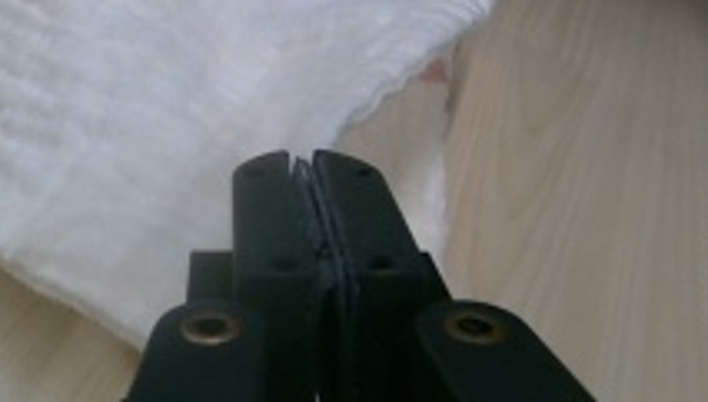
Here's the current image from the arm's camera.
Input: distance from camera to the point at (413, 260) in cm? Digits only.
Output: 8.3
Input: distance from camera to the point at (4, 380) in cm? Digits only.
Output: 13.9
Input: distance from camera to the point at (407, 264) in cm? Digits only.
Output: 8.3
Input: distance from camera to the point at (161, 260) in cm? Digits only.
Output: 14.3
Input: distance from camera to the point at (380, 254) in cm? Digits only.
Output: 8.4
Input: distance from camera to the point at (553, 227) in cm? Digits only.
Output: 23.7
